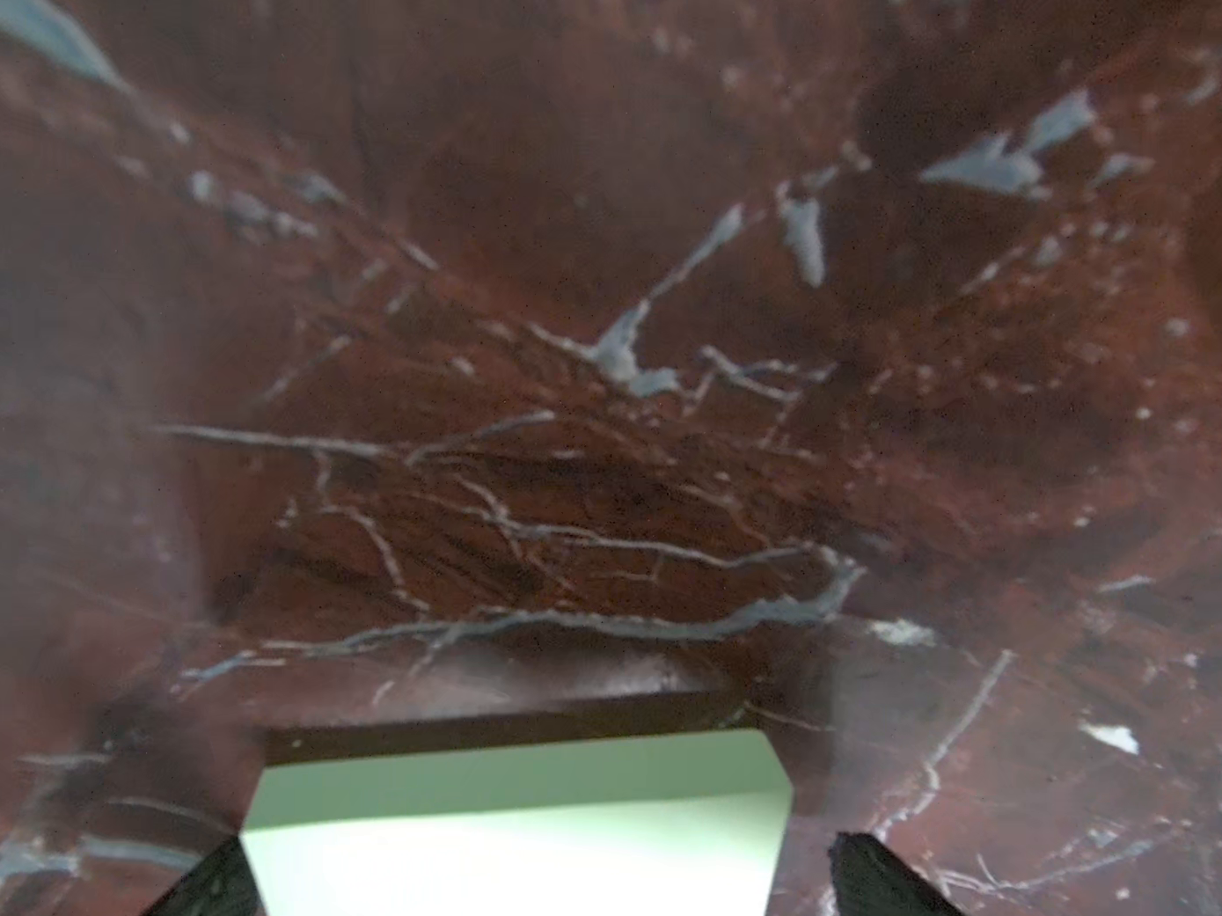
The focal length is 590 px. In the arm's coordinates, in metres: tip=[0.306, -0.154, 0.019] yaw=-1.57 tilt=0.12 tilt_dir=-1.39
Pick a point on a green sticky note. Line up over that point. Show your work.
Green sticky note: pixel (515, 899)
Where the gripper would land: (545, 860)
Error right in the image ≈ -0.005 m
Error up in the image ≈ 0.001 m
Image right, in the arm's axes = (cos(yaw), sin(yaw)) = (cos(-1.57), sin(-1.57)) = (0.001, -1.000)
Image up, in the arm's axes = (-sin(yaw), cos(yaw)) = (1.000, 0.001)
Move = error right × image right + error up × image up = -0.005 × (0.001, -1.000) + 0.001 × (1.000, 0.001) = (0.001, 0.005) m
Goal = tip + move = (0.306, -0.154) + (0.001, 0.005) = (0.307, -0.149) m
Length of the move = √(0.001² + 0.005²) = 0.005 m
Lined up before the move (within 0.02 m)? 0.005 < 0.02, so yes
